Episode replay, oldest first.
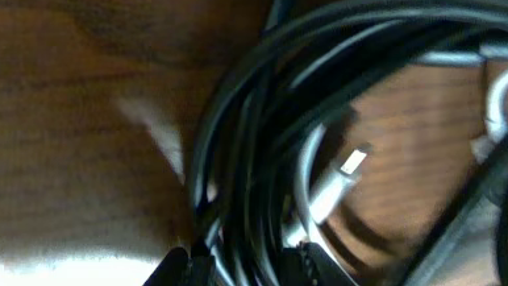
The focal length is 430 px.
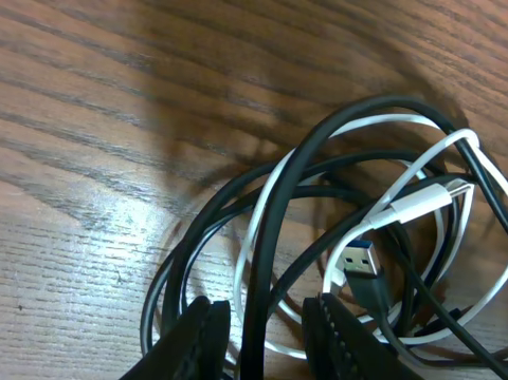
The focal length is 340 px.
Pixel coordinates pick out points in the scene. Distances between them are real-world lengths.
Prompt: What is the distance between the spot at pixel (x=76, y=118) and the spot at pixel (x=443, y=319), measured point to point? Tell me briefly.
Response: Best guess: 17.8 cm.

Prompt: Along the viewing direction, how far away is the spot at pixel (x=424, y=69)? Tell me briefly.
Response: It's 13.7 cm away.

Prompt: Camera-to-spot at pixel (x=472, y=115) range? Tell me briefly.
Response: About 14.7 cm from the camera.

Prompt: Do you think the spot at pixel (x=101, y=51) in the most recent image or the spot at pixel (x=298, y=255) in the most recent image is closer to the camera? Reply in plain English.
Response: Looks like the spot at pixel (x=101, y=51) in the most recent image.

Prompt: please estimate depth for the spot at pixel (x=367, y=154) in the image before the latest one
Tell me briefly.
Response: Maybe 11.0 cm.

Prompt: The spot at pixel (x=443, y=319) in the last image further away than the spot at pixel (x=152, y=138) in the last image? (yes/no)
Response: Yes.

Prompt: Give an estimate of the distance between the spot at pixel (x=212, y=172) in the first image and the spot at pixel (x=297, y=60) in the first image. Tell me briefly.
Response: Best guess: 3.0 cm.

